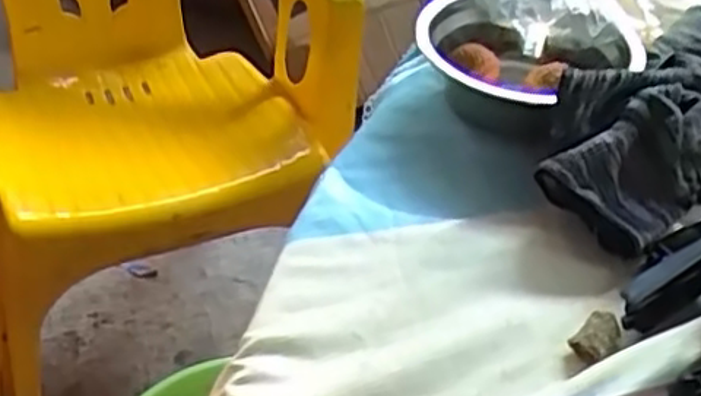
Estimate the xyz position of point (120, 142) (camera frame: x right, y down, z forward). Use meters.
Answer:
(-0.358, -0.087, 1.408)

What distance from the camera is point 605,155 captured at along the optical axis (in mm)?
470

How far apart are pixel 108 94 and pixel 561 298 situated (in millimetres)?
1145

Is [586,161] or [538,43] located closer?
[586,161]

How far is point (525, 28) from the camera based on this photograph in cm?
59.7

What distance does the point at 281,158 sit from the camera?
1262 mm

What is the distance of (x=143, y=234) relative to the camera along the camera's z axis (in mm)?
1133

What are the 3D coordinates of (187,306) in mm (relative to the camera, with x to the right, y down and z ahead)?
(-278, 184, 1557)

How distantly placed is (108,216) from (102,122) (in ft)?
1.243

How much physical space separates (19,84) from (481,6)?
1011 mm

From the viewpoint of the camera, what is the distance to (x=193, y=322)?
1548 mm

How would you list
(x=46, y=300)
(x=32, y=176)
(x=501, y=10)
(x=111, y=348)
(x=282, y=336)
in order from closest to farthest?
(x=282, y=336) → (x=501, y=10) → (x=46, y=300) → (x=32, y=176) → (x=111, y=348)

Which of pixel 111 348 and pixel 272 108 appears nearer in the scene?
pixel 272 108

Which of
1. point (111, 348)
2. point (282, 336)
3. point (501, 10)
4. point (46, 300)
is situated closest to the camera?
point (282, 336)

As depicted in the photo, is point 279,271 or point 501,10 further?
point 501,10

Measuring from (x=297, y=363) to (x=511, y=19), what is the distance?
0.959ft

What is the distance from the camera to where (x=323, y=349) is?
1.381 feet

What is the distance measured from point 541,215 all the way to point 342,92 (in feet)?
2.680

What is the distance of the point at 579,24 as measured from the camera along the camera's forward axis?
581 mm

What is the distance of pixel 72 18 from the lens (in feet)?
4.836

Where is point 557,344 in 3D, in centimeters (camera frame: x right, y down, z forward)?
(9.7, 6.9, 43.1)

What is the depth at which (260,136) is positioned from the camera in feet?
4.457

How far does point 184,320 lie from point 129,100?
1.260 ft
